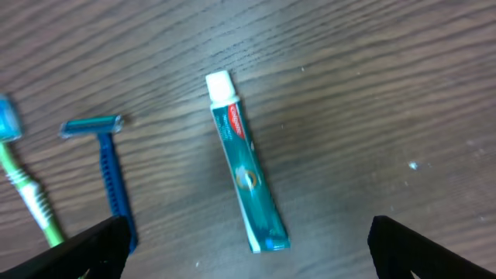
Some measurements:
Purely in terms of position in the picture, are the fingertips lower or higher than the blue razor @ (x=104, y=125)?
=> Lower.
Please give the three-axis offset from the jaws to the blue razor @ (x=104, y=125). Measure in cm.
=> 10.1 centimeters left, then 0.6 centimeters up, then 9.4 centimeters forward.
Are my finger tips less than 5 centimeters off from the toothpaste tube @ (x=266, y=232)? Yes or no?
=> No.
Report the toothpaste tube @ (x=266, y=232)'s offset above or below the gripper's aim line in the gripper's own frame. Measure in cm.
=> 7.6 centimeters down.
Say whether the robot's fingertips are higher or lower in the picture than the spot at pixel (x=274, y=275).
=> Higher.
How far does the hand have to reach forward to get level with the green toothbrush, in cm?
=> Around 8.9 centimeters.
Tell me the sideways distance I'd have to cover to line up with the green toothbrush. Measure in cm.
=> 17.2 centimeters left.
